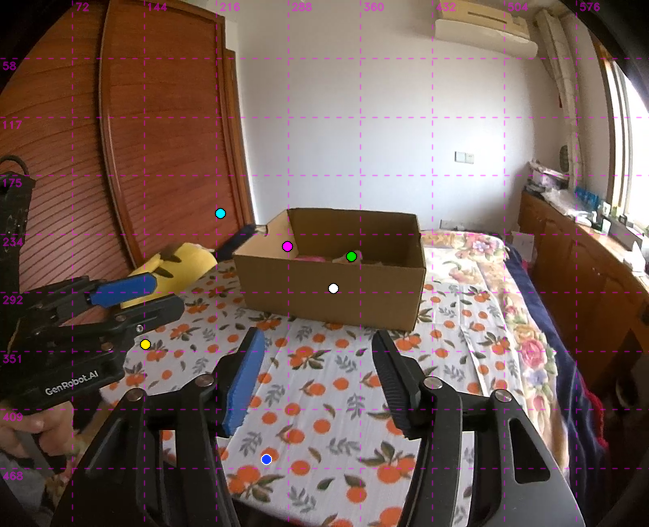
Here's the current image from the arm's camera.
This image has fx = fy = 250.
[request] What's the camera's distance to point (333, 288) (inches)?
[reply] Approximately 14.6 inches.
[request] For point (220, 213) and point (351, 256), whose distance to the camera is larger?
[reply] Point (220, 213) lies farther out.
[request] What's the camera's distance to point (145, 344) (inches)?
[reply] It's 14.8 inches away.
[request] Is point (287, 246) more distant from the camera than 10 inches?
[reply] Yes
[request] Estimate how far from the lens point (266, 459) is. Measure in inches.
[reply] About 8.6 inches from the camera.
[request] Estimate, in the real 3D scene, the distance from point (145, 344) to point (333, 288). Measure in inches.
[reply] My estimate is 14.5 inches.
